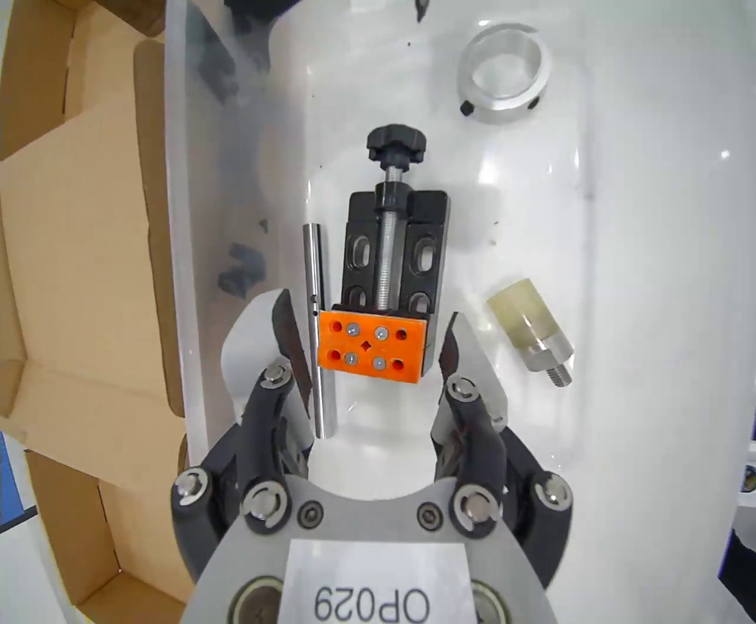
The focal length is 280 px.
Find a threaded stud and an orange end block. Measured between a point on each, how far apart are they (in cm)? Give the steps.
Threaded stud: pixel (533, 331), depth ≈ 14.5 cm
Orange end block: pixel (366, 346), depth ≈ 14.8 cm
Gap in the image plane ≈ 8.6 cm
Depth gap = 14.8 - 14.5 = 0.3 cm
Distance = √(gap in the image plane² + depth gap²) = √(8.6² + 0.3²) = 8.6 cm
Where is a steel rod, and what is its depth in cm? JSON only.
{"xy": [314, 265], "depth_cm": 19.3}
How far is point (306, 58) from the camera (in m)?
0.188
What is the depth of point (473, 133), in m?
0.164
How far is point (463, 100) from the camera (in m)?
0.164
